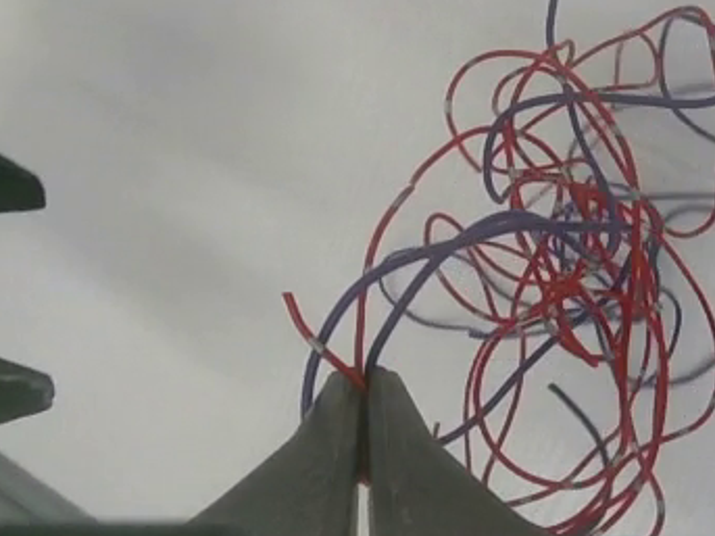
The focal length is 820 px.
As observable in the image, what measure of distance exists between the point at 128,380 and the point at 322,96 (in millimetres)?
180

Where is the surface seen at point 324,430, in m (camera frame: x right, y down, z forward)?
(-0.004, 0.022, 0.109)

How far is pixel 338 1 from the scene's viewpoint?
37.6 centimetres

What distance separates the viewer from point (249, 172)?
396 mm

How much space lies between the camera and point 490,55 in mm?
347

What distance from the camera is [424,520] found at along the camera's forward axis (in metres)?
0.079

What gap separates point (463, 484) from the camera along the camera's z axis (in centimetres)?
9.0

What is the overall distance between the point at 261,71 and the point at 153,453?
20.2 cm

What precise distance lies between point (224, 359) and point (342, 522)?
33.0 cm

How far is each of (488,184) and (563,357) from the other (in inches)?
3.12

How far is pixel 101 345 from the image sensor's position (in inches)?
17.15

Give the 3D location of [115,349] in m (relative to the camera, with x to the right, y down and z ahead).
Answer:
(-0.128, 0.043, 0.431)

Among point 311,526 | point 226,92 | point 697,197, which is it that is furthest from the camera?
point 226,92

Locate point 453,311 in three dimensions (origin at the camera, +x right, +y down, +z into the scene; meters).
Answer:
(0.042, 0.019, 0.354)

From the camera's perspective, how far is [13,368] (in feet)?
0.724

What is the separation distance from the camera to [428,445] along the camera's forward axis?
0.104 metres

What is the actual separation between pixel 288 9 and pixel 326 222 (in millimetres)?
102

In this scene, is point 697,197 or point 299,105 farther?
point 299,105

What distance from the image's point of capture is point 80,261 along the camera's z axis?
441 millimetres

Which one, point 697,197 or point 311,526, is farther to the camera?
point 697,197

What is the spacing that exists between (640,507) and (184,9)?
314mm

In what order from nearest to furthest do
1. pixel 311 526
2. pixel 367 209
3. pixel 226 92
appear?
pixel 311 526 < pixel 367 209 < pixel 226 92

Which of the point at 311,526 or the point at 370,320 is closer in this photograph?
the point at 311,526
